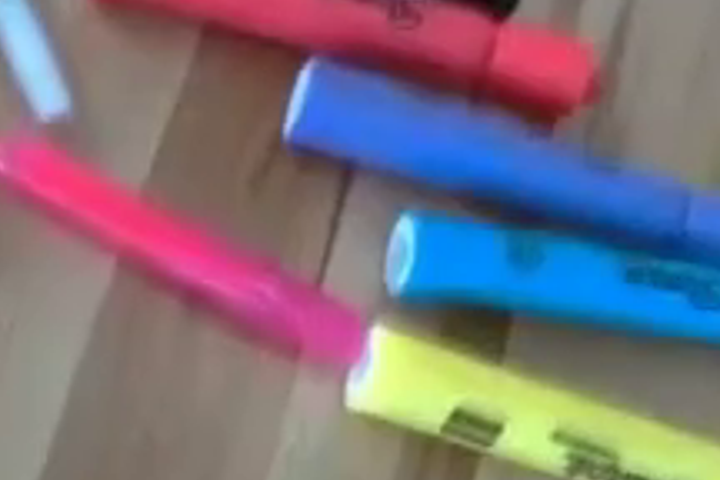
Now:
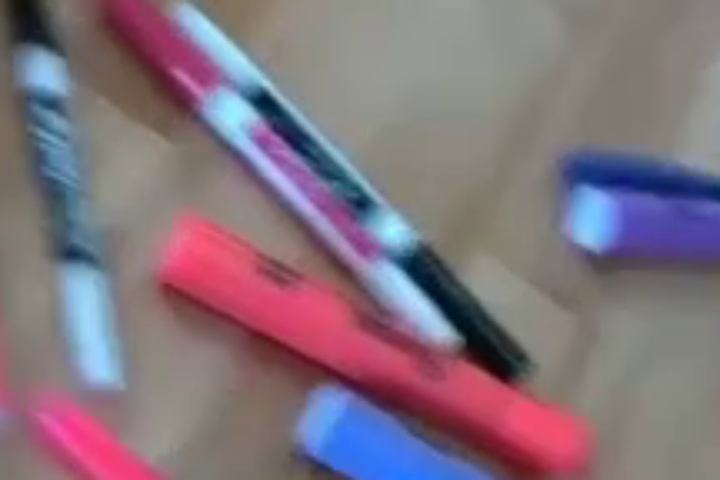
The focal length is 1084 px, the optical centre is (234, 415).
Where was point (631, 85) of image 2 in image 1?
out of view
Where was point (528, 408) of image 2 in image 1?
[523, 41]
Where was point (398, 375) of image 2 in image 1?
[374, 36]
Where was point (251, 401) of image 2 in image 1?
[219, 97]
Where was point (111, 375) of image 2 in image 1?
[65, 103]
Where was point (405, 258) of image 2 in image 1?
out of view
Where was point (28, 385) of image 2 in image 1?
out of view
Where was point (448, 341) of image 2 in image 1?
out of view
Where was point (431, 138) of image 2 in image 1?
out of view
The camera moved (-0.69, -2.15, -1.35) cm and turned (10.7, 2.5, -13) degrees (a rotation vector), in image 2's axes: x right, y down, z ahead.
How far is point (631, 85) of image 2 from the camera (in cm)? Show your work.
Same point in image 1: out of view, so can't triangulate
Depth by eye: about 35.3 cm
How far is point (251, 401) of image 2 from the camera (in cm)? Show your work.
Same point in image 1: (219, 97)
Lens distortion: small
With the camera's turn undone = (219, 97) rotated by (-10.7, -2.5, 13) degrees = (220, 305)
Parallax in y = 305 - 401 = -96 px
Pixels from centre = 305 - 415 = -110 px
Depth = (focal length * move down - pixels from centre * move ahead) / parallax = (1084 * (-2.15) - (-110) * (-1.35)) / (-96) = (-2330.6 - 148.5) / (-96) = -2479.1 / (-96) = 25.8 cm
